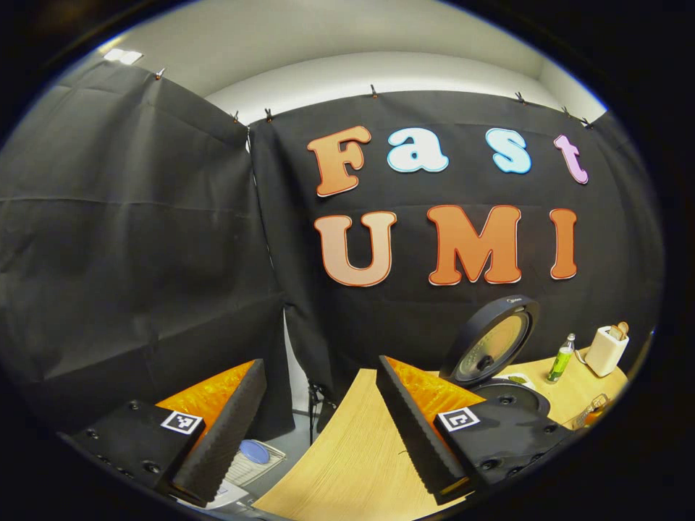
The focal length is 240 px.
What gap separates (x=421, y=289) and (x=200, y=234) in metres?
0.800

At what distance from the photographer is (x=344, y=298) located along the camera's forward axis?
971mm

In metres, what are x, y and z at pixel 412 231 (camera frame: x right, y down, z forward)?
(0.240, -0.121, 0.820)

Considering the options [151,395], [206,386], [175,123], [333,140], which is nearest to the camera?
[206,386]

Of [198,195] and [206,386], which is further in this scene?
[198,195]

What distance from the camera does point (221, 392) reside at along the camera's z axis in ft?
0.301

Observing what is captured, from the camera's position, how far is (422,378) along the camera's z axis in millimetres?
116

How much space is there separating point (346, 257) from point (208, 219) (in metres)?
0.549

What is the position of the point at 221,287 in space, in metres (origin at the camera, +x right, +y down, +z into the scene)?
(-0.412, 0.102, 0.670)

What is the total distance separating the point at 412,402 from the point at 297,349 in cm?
110.3

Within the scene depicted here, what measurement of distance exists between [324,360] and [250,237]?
80.2 cm

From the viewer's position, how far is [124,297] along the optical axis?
322 millimetres

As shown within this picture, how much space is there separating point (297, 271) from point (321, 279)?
11.8 cm

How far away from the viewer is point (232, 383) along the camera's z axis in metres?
0.104

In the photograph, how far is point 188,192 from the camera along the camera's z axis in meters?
0.570

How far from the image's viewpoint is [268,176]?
0.980 m

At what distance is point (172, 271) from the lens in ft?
1.586

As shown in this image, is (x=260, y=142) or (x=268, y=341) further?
(x=260, y=142)

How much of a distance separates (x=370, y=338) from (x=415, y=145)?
923 mm

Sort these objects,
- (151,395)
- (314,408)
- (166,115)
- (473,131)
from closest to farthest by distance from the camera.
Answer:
(151,395), (166,115), (473,131), (314,408)

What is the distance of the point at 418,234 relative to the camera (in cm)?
81.3

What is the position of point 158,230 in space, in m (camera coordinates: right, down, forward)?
(-0.485, -0.092, 0.446)

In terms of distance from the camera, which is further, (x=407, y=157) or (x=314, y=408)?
(x=314, y=408)
